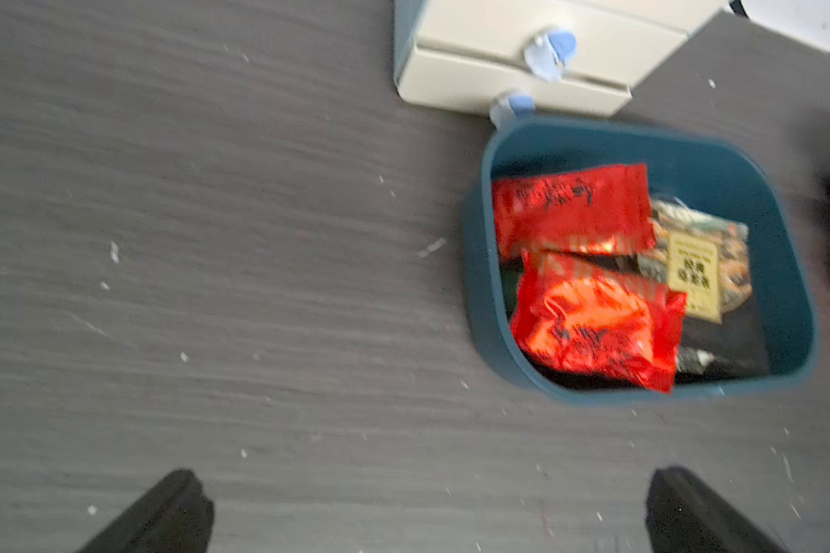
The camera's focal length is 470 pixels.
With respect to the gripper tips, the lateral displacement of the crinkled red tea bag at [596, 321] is 0.10 meters right.
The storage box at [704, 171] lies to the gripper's right.
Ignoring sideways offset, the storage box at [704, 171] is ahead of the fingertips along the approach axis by 0.28 meters.
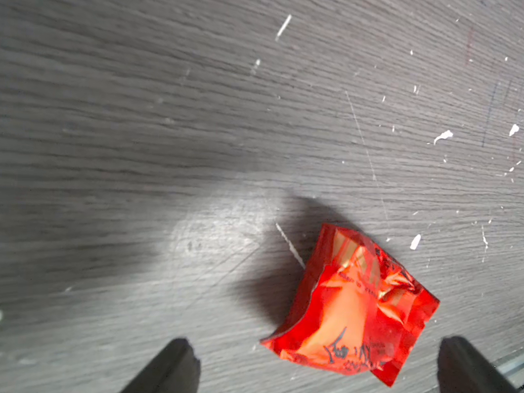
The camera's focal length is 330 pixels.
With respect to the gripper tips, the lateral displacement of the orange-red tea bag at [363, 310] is 0.02 meters right.
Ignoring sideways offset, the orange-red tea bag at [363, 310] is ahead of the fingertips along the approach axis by 0.04 meters.
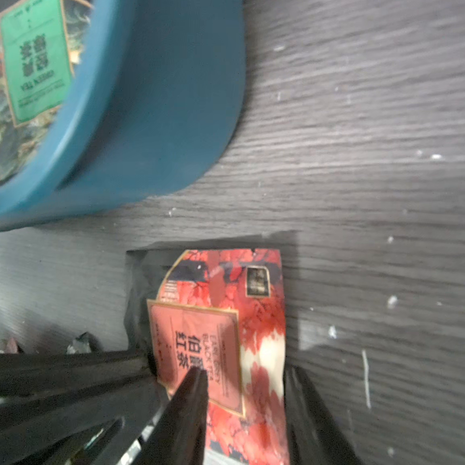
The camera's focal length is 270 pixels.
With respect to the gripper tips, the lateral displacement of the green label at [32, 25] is 0.09 meters left.
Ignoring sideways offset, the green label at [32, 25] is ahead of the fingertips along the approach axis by 0.07 meters.
